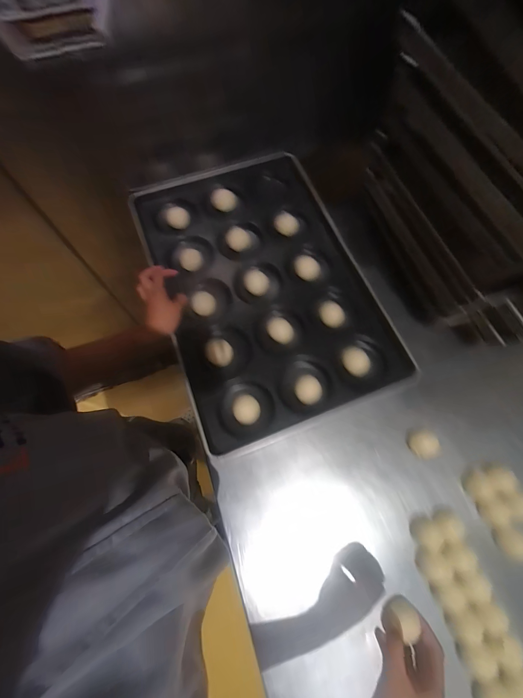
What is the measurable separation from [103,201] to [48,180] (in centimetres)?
9.7

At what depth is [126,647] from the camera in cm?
17.6

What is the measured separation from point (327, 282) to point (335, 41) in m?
0.555

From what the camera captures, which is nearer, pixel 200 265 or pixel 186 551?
pixel 186 551

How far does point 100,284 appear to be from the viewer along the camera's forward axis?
0.806 metres

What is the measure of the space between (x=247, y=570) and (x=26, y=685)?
420 millimetres

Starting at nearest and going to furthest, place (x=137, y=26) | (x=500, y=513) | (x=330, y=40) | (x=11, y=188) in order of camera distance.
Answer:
(x=137, y=26)
(x=500, y=513)
(x=11, y=188)
(x=330, y=40)

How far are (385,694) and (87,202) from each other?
3.004 ft

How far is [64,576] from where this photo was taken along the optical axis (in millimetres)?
169

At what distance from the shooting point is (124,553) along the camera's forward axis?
19.8 cm

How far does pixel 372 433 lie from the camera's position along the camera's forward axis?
542 millimetres

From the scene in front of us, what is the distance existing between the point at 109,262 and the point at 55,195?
0.191 m

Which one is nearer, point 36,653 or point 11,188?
point 36,653

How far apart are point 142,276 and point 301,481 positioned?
1.607ft

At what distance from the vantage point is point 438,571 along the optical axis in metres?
0.468

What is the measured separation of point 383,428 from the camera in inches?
21.29

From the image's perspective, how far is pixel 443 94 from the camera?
1.591 ft

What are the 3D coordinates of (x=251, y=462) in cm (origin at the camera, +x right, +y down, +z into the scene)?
(-1.9, 21.2, 53.9)

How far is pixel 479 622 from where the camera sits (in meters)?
0.441

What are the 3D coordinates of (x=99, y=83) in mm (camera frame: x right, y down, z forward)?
(-271, -444, 482)

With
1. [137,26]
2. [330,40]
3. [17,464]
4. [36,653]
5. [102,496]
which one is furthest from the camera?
[330,40]

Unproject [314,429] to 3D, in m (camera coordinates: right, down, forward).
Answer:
(0.101, 0.155, 0.551)

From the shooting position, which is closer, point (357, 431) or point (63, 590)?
point (63, 590)
